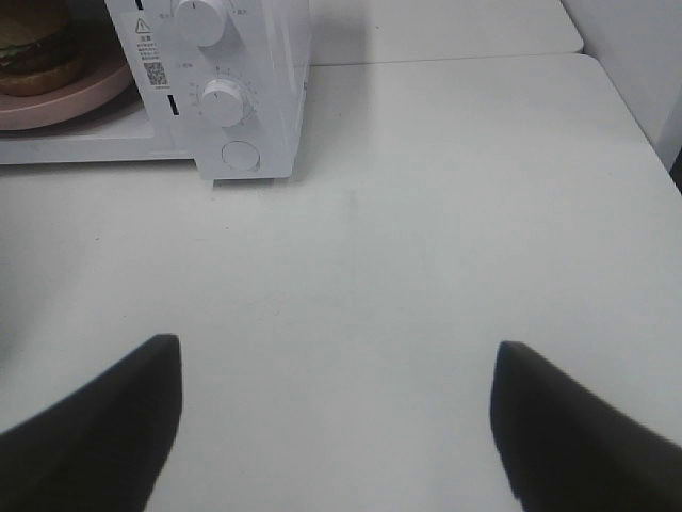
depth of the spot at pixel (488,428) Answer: about 0.354 m
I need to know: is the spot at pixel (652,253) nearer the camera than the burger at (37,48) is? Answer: yep
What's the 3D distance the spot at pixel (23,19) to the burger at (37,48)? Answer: about 0.029 m
